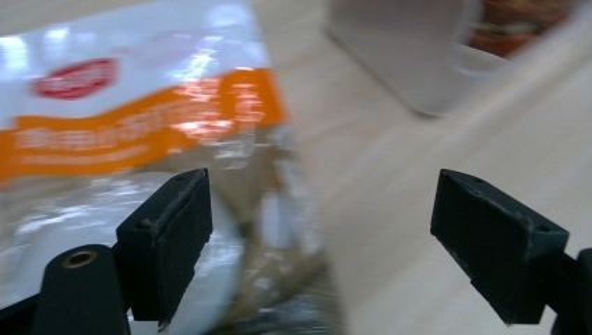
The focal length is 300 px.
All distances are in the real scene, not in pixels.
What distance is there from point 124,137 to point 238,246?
0.272 feet

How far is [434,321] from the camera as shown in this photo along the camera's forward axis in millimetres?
152

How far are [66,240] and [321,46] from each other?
20.8 centimetres

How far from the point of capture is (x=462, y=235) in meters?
0.08

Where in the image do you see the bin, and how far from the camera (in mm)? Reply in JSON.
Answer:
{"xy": [412, 56], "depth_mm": 172}

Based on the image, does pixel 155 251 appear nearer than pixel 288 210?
Yes

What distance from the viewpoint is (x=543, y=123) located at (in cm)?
21.5

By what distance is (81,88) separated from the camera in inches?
6.57

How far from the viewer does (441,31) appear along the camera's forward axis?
0.490 ft

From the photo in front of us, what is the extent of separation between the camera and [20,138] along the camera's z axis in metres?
0.15

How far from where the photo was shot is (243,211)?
147 millimetres

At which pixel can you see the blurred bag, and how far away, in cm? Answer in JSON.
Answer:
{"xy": [140, 133], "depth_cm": 15.8}

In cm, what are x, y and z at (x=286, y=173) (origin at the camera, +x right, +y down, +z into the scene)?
(-0.5, 0.3, 16.7)

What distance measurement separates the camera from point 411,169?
0.634ft

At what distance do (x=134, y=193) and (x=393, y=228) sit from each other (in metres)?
0.14

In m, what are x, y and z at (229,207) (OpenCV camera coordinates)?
(-0.032, 0.019, 0.147)

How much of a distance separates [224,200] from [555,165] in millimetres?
214

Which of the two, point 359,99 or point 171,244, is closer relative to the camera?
point 171,244

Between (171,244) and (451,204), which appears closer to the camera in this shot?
(171,244)
